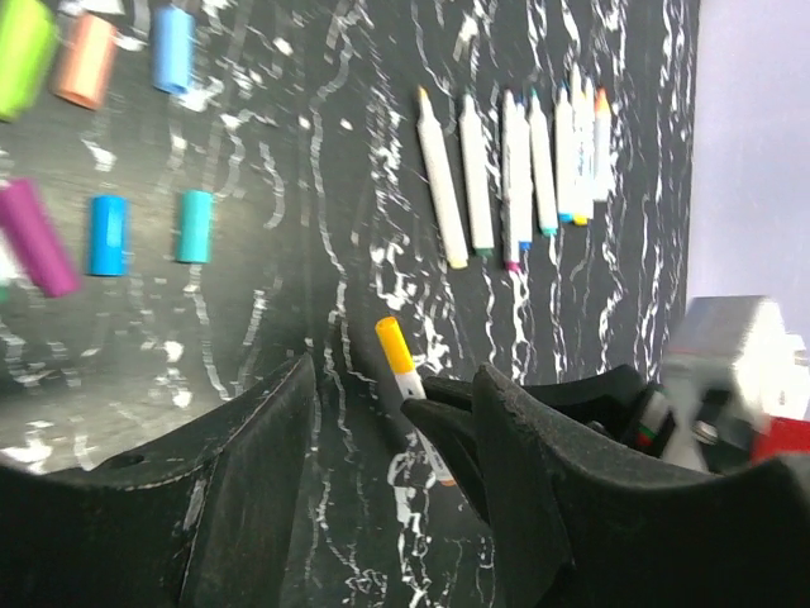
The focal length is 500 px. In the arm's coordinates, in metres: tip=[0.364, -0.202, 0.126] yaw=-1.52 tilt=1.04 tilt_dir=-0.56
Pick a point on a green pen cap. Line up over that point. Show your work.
Green pen cap: pixel (29, 37)
Going straight down, the gripper lands at: (223, 333)
Error right in the image ~ -0.070 m
Error up in the image ~ 0.109 m
Image right, in the arm's axes = (cos(yaw), sin(yaw)) = (cos(-1.52), sin(-1.52)) = (0.051, -0.999)
Image up, in the arm's axes = (-sin(yaw), cos(yaw)) = (0.999, 0.051)
Move = error right * image right + error up * image up = -0.070 * (0.051, -0.999) + 0.109 * (0.999, 0.051) = (0.105, 0.075) m
Goal = tip + move = (0.364, -0.202) + (0.105, 0.075) = (0.469, -0.127) m
Length of the move = sqrt(0.105**2 + 0.075**2) = 0.129 m
Lined up before moving (within 0.02 m)? 0.129 >= 0.02, so no
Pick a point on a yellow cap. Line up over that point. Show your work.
Yellow cap: pixel (389, 332)
Going straight down, the gripper lands at: (223, 333)
Error right in the image ~ 0.080 m
Error up in the image ~ -0.004 m
Image right, in the arm's axes = (cos(yaw), sin(yaw)) = (cos(-1.52), sin(-1.52)) = (0.051, -0.999)
Image up, in the arm's axes = (-sin(yaw), cos(yaw)) = (0.999, 0.051)
Move = error right * image right + error up * image up = 0.080 * (0.051, -0.999) + (-0.004) * (0.999, 0.051) = (0.000, -0.080) m
Goal = tip + move = (0.364, -0.202) + (0.000, -0.080) = (0.364, -0.282) m
Length of the move = sqrt(0.000**2 + (-0.080)**2) = 0.080 m
Lined up before moving (within 0.02 m)? 0.080 >= 0.02, so no
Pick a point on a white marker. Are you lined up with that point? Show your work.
White marker: pixel (432, 136)
Going straight down, the gripper lands at: (223, 333)
Error right in the image ~ 0.130 m
Error up in the image ~ 0.110 m
Image right, in the arm's axes = (cos(yaw), sin(yaw)) = (cos(-1.52), sin(-1.52)) = (0.051, -0.999)
Image up, in the arm's axes = (-sin(yaw), cos(yaw)) = (0.999, 0.051)
Move = error right * image right + error up * image up = 0.130 * (0.051, -0.999) + 0.110 * (0.999, 0.051) = (0.117, -0.124) m
Goal = tip + move = (0.364, -0.202) + (0.117, -0.124) = (0.481, -0.326) m
Length of the move = sqrt(0.117**2 + (-0.124)**2) = 0.170 m
Lined up (within 0.02 m)? 0.170 >= 0.02, so no
